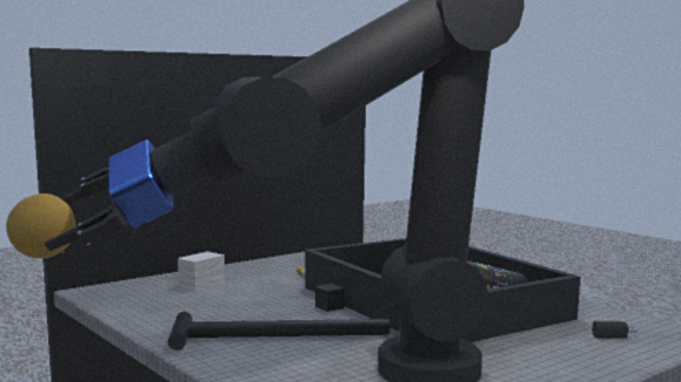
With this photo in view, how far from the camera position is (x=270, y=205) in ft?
5.620

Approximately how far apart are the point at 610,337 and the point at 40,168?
1.011 meters

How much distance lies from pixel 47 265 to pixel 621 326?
1.000 metres

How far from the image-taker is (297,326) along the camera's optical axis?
117.5 centimetres

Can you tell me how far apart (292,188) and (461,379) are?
2.777 feet

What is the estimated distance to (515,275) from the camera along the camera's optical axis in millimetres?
1331

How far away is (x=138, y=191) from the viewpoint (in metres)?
0.831

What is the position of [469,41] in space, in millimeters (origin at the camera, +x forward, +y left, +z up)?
(931, -153, 176)

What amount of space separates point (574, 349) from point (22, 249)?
2.562 feet

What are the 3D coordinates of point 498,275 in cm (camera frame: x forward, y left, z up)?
(130.1, -26.6, -14.3)

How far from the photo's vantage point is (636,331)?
47.11 inches

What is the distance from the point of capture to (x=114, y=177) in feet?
2.782

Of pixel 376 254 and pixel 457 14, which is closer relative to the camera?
pixel 457 14

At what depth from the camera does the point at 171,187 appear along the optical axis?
0.860 metres

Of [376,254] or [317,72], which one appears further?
[376,254]

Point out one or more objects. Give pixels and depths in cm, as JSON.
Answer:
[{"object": "cube", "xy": [329, 297], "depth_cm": 131.8}, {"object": "hammer", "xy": [271, 329], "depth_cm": 117.0}, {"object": "block", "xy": [201, 271], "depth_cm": 145.1}]

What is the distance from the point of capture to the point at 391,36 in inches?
35.52
